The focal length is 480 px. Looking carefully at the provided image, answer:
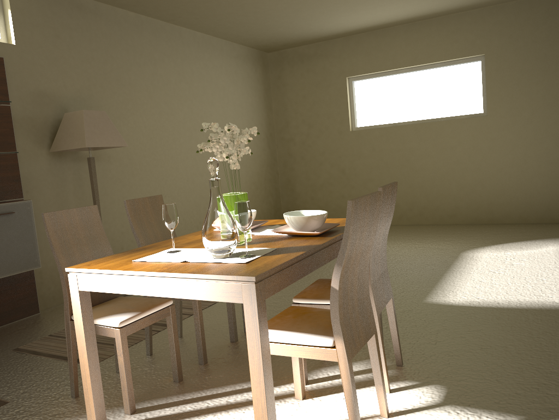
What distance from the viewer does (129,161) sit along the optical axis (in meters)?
5.42

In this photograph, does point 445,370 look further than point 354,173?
No

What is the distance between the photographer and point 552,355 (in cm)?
264

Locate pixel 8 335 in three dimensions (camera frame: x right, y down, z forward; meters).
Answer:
(-2.14, 0.99, 3.82)

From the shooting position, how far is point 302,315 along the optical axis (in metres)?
2.17

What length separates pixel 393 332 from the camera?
8.73 feet

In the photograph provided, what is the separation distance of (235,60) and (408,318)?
5221 millimetres

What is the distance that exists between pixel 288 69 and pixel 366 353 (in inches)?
242

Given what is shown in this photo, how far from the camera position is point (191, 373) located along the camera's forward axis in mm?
2814

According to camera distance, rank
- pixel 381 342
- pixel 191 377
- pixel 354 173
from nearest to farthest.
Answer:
pixel 381 342 < pixel 191 377 < pixel 354 173

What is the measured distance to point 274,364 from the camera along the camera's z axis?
2.84 m

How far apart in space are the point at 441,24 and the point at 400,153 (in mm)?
1902

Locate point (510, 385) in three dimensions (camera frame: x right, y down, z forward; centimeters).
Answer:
(113, 85, 236)

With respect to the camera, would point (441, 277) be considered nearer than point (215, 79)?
Yes

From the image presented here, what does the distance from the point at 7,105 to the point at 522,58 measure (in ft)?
20.2

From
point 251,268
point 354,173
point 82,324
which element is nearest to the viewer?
point 251,268

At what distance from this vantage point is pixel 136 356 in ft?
10.3

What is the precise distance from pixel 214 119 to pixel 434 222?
3.61m

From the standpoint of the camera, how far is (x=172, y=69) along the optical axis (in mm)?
6103

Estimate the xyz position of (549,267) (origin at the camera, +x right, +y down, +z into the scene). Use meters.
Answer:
(2.46, 0.52, 4.42)

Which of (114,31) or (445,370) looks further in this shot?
(114,31)

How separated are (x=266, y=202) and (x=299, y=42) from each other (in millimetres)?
2607

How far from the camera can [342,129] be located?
25.6 ft
